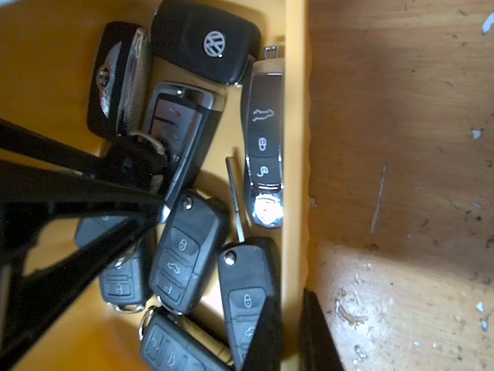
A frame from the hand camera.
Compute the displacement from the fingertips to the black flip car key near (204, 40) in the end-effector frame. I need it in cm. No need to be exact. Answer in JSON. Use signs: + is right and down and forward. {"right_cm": -4, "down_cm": -8, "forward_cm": 8}
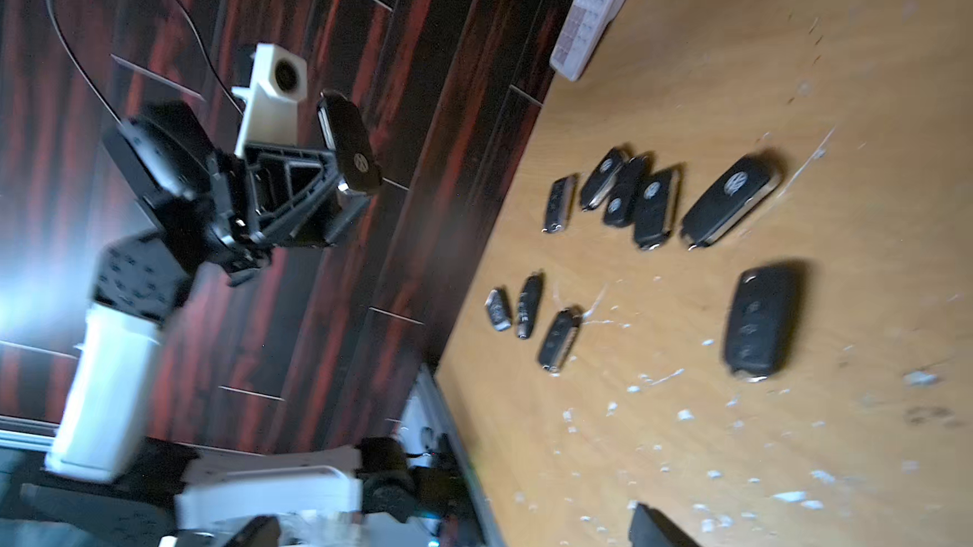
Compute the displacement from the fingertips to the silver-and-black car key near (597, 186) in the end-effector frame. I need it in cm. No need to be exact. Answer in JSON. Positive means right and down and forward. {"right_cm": 16, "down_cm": -3, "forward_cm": 37}
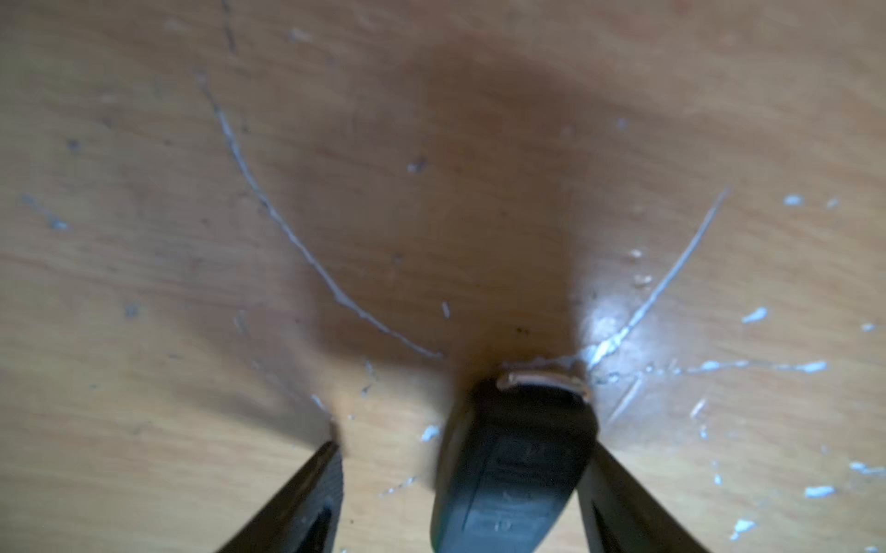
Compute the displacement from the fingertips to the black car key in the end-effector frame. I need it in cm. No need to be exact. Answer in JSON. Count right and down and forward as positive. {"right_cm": 1, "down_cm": -3, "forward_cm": -1}
